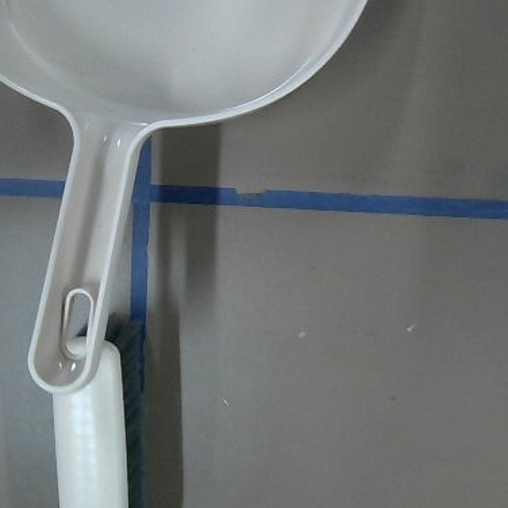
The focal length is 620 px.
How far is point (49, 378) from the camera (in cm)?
28.1
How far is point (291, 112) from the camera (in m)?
0.341
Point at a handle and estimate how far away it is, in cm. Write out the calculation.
Pixel: (100, 180)
Opposite edges: (61, 393), (108, 120)
Apparent span = √((108 − 61)² + (393 − 120)²) = 277 px
Physical span ≈ 12.9 cm
Depth = focal length × physical span ÷ apparent span = 620 × 12.9 ÷ 277 = 28.9 cm
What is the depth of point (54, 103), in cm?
29.1
